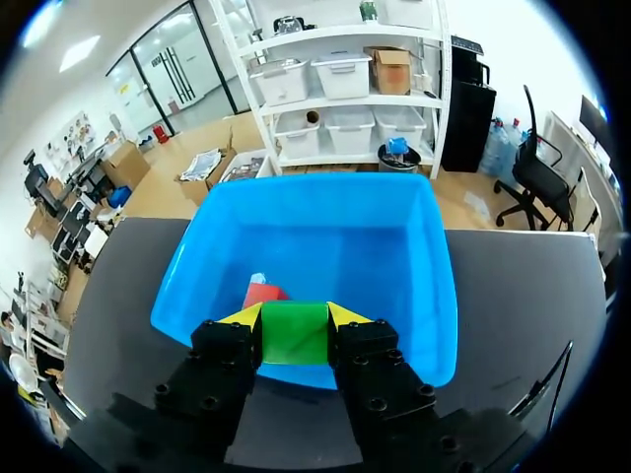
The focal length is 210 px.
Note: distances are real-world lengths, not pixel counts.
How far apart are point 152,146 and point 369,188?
14.652ft

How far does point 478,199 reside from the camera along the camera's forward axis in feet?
3.42

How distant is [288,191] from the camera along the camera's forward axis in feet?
0.68

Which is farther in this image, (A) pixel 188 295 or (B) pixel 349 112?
(B) pixel 349 112

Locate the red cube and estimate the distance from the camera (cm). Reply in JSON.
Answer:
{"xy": [263, 294], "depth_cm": 16.8}

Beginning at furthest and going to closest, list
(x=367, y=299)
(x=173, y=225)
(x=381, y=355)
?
(x=173, y=225) > (x=367, y=299) > (x=381, y=355)

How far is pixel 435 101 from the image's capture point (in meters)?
0.79

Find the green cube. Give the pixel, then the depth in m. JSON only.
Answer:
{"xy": [294, 332], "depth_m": 0.094}

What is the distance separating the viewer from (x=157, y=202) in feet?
5.80

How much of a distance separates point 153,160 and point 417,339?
380.6cm

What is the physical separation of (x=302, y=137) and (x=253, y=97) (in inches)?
15.69

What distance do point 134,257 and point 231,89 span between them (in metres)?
3.35

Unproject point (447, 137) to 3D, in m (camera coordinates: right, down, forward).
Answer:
(0.992, -0.641, 1.087)

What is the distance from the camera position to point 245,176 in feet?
4.52

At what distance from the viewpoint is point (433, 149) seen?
109.9 cm

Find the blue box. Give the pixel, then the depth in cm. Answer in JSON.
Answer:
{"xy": [394, 256], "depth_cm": 19.3}

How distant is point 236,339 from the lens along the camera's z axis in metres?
0.07

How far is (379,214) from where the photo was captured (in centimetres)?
20.3

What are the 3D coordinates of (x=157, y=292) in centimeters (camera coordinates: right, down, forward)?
(-20.7, 8.8, 23.2)

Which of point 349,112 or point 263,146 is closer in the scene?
point 349,112
